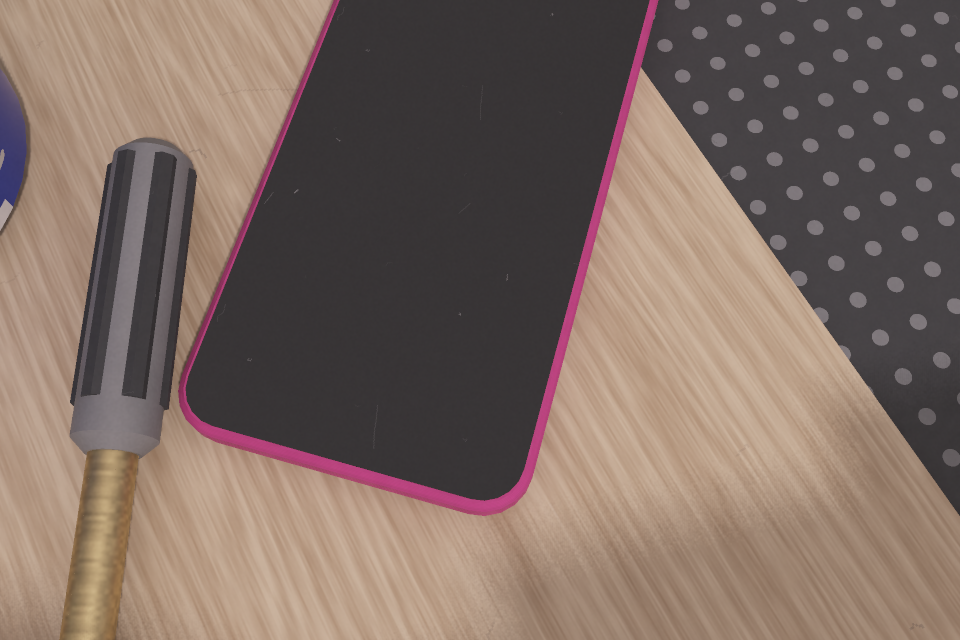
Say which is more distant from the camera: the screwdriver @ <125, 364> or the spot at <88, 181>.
The spot at <88, 181> is the farther one.

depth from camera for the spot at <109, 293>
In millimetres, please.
Roughly 194 mm.

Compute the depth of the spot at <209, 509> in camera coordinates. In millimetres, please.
Estimated at 197 mm.

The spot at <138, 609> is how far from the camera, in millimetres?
Roughly 190 mm.

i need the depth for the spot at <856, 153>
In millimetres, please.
227 mm from the camera.

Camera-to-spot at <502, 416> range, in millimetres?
About 195 mm from the camera.

